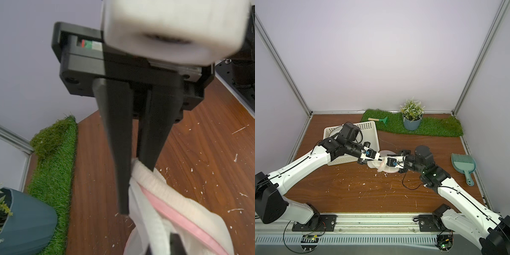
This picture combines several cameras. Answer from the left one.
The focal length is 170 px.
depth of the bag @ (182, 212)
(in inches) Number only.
3.5

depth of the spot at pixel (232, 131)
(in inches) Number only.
12.8

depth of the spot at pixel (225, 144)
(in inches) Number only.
12.5

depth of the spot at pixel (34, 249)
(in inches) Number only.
15.9

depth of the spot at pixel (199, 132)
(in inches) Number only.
14.5

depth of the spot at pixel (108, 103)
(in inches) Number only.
3.6

